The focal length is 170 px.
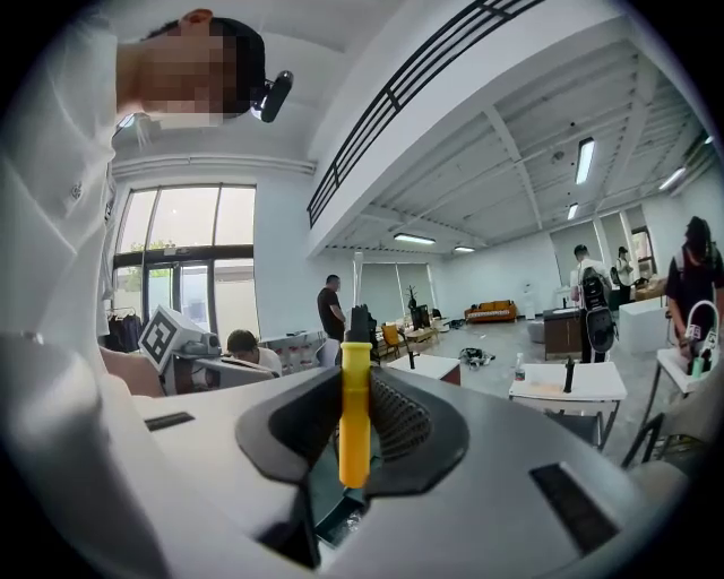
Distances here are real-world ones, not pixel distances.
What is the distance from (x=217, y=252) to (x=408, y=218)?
399.1cm

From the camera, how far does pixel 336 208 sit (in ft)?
7.998

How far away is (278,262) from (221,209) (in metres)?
1.940

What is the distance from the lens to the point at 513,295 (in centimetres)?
407.9

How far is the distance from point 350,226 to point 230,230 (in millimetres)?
2723

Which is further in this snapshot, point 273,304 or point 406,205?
point 273,304

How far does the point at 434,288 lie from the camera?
19.585ft

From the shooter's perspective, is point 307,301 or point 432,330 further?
point 432,330

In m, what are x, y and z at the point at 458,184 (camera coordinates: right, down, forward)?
(1.448, -1.465, 2.070)

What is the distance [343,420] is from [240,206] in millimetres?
4737

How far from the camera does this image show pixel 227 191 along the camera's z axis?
3220 mm

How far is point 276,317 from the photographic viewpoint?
11.085 ft

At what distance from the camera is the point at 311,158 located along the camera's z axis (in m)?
3.526

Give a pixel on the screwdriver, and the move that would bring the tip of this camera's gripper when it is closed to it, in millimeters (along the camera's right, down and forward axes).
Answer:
[354,434], offset (4, 36, -23)

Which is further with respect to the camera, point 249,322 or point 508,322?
point 508,322

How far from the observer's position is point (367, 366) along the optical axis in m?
0.096

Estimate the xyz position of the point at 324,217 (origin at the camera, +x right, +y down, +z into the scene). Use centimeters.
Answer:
(-61.9, -120.7, 288.9)

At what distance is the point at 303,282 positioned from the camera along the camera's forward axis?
12.380 ft
